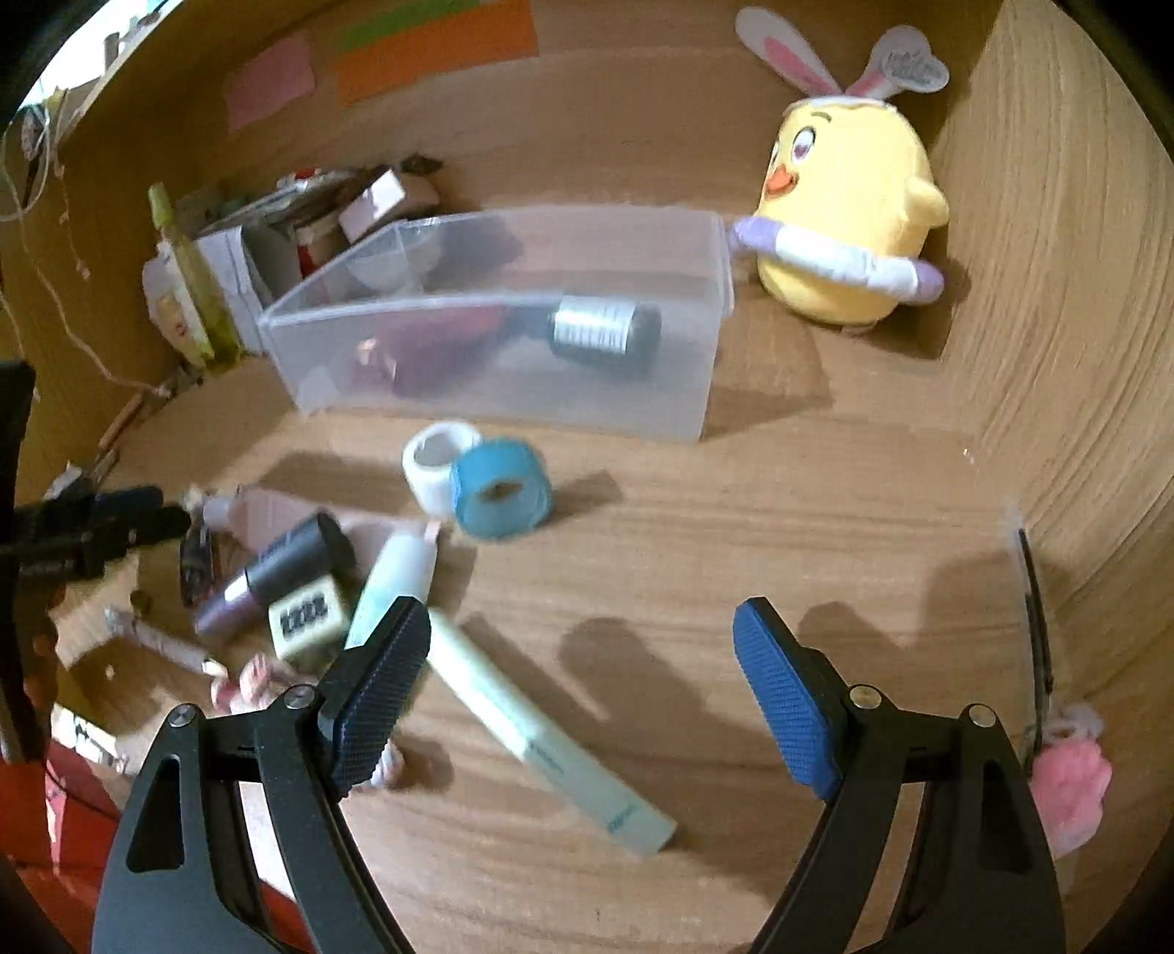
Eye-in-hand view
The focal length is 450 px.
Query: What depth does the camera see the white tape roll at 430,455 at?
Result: About 19.6 centimeters
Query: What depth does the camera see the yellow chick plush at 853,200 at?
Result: About 19.1 centimeters
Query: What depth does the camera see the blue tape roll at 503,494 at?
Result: About 17.3 centimeters
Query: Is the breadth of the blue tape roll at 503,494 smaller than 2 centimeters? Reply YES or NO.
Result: NO
